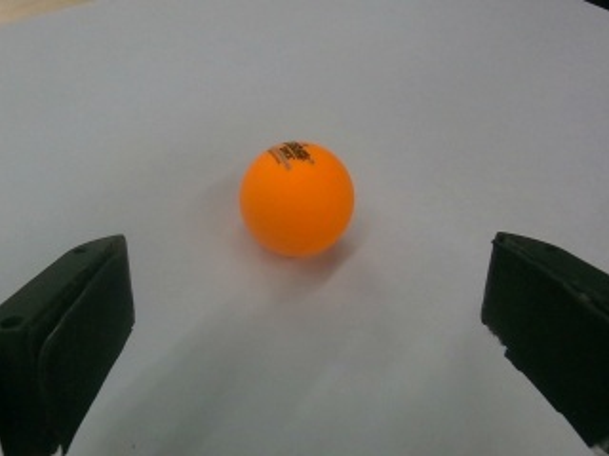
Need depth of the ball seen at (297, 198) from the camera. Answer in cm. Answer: Around 13.0 centimeters.
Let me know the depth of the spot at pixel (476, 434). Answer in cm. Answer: Around 13.1 centimeters.
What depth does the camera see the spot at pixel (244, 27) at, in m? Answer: Around 0.249 meters.
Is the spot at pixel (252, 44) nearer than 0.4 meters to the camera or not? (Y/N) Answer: Y.
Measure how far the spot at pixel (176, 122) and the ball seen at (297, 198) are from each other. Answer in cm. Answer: Around 9.3 centimeters.
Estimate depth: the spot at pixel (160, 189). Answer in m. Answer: Around 0.166 meters.
